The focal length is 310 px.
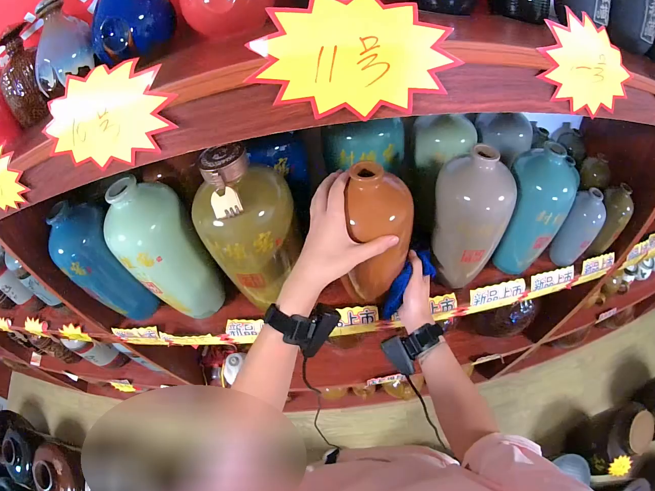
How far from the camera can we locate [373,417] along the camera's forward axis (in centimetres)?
126.3

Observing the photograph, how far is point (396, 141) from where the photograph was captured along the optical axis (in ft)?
1.571

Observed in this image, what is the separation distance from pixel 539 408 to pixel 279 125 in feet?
6.150

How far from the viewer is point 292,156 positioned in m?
0.494

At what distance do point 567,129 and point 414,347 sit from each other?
0.638m

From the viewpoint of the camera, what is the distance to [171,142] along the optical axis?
0.241 metres

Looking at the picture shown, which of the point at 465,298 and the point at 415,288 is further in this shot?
the point at 465,298

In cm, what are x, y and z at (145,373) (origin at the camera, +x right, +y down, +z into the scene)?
(-68.3, 49.0, 96.6)

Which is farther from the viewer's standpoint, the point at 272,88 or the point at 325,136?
the point at 325,136

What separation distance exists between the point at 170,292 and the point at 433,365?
444 millimetres

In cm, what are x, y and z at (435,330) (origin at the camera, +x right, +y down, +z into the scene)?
(16.5, 13.0, 44.6)

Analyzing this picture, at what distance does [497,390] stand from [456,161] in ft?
4.853

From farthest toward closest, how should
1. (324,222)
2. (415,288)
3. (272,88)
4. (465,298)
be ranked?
1. (465,298)
2. (415,288)
3. (324,222)
4. (272,88)

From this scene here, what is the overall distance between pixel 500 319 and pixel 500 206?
57.8cm

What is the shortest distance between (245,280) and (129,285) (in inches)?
10.39

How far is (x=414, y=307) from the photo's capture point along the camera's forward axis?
18.37 inches

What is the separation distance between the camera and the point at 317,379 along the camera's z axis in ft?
3.544

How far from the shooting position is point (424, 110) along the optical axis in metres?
0.236

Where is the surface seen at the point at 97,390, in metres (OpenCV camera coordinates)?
(-1.498, 0.973, 1.480)

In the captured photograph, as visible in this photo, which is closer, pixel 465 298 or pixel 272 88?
pixel 272 88

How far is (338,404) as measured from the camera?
1.324m

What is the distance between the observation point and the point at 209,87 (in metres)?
0.199

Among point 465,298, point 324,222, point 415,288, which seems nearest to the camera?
point 324,222
